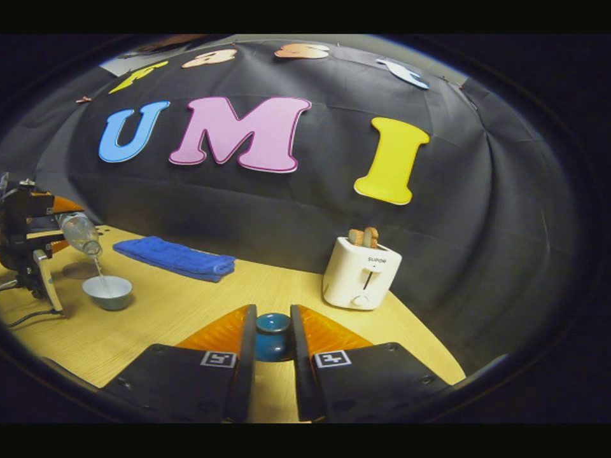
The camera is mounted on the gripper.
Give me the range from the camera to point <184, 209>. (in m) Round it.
0.53 m

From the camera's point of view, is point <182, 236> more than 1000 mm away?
No

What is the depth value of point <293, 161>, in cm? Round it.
51 cm

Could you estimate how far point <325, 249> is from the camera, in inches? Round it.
22 in

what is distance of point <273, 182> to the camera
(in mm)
522 mm

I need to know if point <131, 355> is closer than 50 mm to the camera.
No

